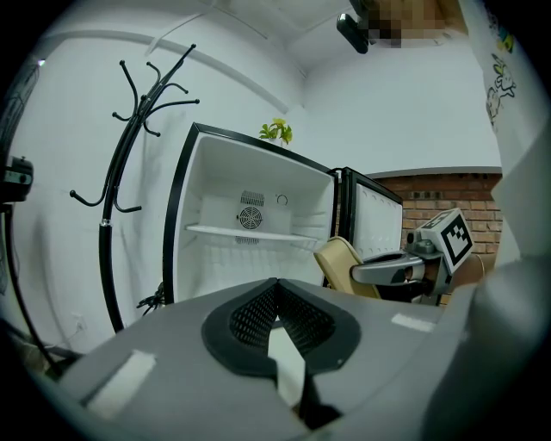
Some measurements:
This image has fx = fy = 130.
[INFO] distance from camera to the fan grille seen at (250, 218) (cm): 46.4
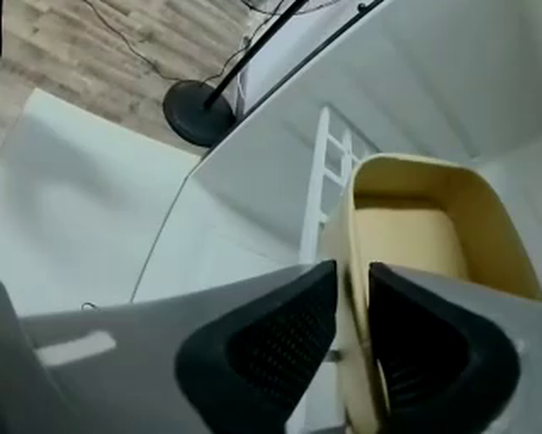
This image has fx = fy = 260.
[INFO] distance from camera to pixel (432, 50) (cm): 13.1
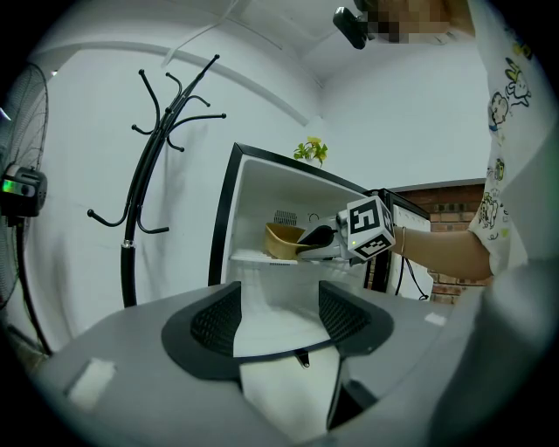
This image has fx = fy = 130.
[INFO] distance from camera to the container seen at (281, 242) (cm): 29.5
